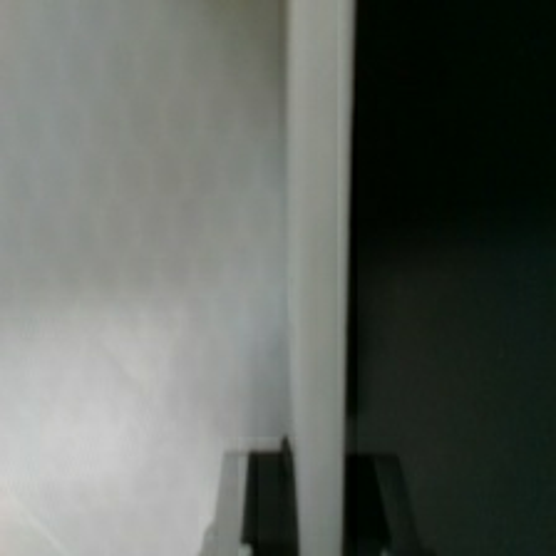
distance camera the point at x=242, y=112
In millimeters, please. Approximately 63 millimeters.
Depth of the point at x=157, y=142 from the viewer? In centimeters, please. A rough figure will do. The depth is 6 centimeters.
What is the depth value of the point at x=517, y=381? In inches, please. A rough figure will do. 4 inches, roughly.
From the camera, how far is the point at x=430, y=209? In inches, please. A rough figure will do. That's 3 inches.
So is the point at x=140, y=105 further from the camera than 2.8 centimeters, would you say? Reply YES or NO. YES
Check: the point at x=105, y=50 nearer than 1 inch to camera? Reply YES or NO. NO
